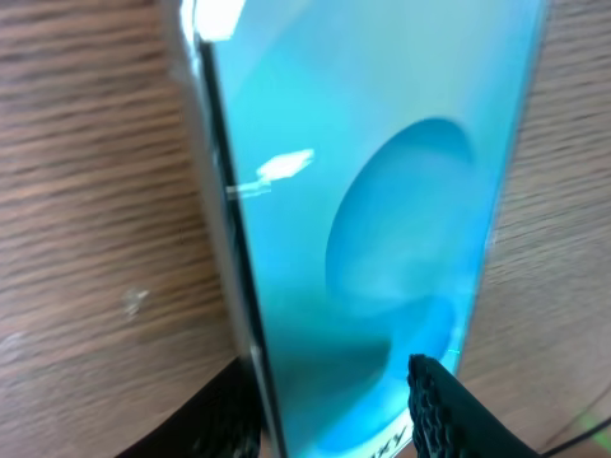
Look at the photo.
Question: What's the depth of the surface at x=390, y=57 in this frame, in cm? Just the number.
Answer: 7

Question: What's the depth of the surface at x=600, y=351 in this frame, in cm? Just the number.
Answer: 19

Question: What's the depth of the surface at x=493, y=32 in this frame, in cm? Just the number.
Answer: 8

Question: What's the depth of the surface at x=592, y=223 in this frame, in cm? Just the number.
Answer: 13

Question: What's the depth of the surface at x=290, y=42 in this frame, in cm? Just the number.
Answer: 7

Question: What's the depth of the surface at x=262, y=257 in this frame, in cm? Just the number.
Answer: 8

